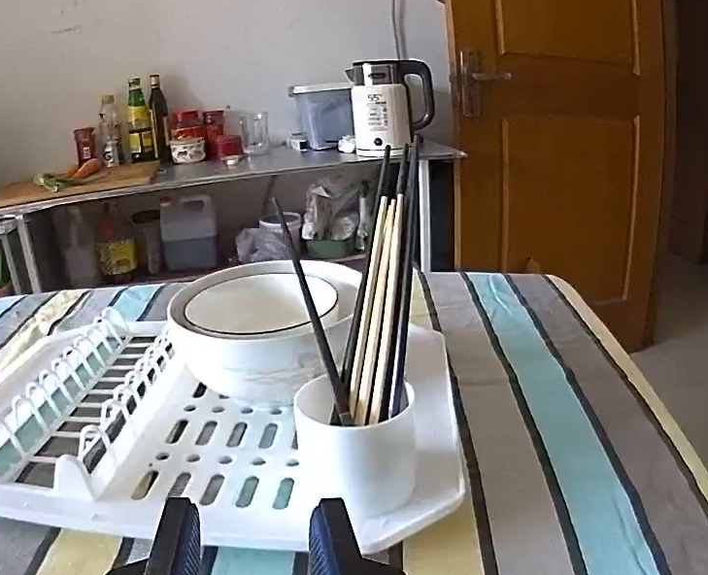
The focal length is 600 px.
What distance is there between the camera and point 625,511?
12.80 inches

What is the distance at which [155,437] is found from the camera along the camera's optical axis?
1.319ft

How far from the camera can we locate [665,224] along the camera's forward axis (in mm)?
1877

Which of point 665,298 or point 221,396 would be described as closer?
point 221,396

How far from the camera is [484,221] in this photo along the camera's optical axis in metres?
1.683

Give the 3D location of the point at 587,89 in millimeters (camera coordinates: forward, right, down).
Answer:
(1626, 706, -596)

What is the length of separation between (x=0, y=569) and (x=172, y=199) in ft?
4.921

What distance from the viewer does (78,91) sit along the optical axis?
1.617 metres

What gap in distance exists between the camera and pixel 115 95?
164.6 cm

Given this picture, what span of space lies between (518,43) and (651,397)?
1.339 meters

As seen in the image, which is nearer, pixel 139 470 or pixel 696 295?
pixel 139 470

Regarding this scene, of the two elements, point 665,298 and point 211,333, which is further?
point 665,298

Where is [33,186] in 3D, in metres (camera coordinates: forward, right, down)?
(1.391, -0.819, -0.289)

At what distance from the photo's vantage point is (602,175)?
1735 mm

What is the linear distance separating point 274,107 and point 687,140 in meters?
2.261

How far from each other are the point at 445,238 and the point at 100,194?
97.3cm

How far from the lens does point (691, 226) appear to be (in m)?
2.893

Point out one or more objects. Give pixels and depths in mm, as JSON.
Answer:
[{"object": "white holder cup", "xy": [356, 445], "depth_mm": 300}]
